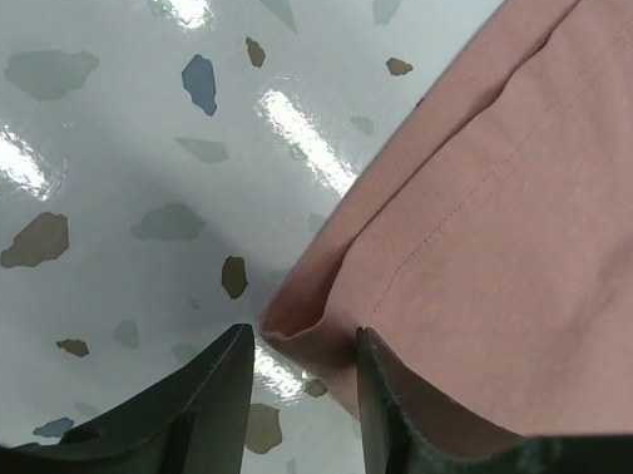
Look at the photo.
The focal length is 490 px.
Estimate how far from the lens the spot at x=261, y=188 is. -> approx. 0.15 m
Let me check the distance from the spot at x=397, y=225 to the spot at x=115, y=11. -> approx. 0.10 m
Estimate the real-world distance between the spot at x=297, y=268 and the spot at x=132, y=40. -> approx. 0.08 m
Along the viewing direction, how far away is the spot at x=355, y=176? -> approx. 0.16 m
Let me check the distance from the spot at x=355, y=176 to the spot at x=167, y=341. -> approx. 0.08 m
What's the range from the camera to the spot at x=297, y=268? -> approx. 0.16 m
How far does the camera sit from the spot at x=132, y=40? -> approx. 0.13 m
